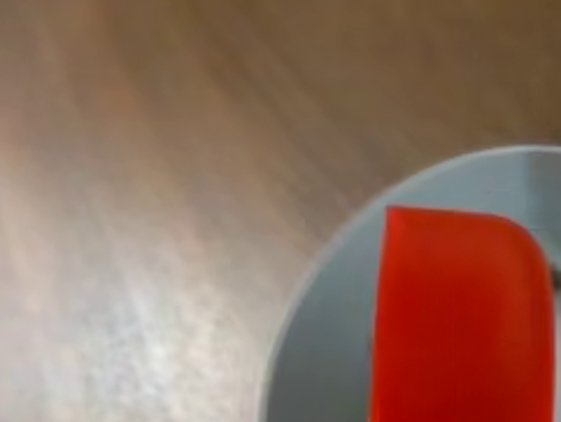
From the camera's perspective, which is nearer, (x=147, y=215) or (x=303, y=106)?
(x=303, y=106)

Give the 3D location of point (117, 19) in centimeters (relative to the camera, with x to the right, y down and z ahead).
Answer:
(-10.5, -12.4, 52.5)

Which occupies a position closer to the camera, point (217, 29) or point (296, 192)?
point (296, 192)

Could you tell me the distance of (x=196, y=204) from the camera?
391mm

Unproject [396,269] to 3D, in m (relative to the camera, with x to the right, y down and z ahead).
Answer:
(0.017, 0.009, 0.112)

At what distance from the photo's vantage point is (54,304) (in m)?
0.435

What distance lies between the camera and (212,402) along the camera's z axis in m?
0.327

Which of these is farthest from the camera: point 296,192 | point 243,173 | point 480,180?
point 243,173

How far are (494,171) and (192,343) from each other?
0.203m

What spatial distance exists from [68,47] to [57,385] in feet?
0.833

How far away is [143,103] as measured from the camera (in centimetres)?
46.3

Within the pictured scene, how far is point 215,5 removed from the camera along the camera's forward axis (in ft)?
1.497

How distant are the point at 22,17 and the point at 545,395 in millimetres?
603

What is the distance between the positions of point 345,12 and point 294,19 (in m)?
0.034

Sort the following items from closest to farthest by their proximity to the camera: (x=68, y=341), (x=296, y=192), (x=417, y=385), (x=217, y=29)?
(x=417, y=385)
(x=296, y=192)
(x=68, y=341)
(x=217, y=29)

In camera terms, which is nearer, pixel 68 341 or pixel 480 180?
pixel 480 180

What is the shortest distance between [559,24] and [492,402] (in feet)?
0.748

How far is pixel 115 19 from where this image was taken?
528 millimetres

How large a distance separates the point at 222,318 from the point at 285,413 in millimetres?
152

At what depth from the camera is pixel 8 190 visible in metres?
0.527

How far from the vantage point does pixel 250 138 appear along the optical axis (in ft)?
1.263

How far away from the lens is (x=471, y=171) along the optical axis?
18.5 centimetres

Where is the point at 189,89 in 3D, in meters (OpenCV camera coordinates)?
(-0.049, -0.066, 0.437)
